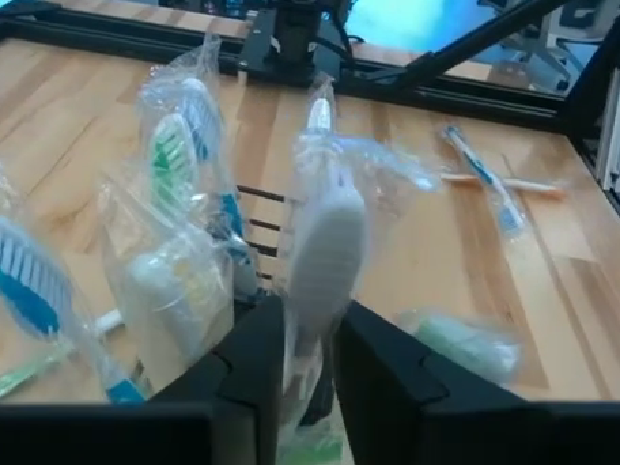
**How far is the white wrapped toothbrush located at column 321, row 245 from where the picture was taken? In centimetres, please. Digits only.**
8.4

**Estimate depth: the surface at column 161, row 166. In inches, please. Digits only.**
4.5

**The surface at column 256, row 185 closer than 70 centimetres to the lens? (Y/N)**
Y.

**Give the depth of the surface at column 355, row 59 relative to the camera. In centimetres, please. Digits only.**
58.9

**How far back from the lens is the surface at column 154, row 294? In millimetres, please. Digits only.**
113

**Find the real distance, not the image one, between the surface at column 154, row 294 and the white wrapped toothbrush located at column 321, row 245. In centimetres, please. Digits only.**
5.4

